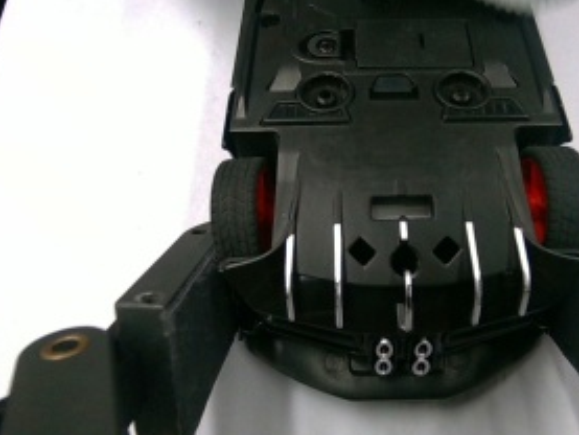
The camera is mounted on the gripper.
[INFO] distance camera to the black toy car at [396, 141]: 2.9 inches
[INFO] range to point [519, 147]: 3.0 inches
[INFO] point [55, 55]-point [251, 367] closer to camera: Point [251, 367]
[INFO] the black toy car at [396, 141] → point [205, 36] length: 4.0 inches
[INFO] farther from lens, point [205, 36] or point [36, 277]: Point [205, 36]
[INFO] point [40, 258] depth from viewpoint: 4.8 inches
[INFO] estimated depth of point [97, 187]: 5.1 inches
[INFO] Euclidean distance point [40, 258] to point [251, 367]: 2.4 inches
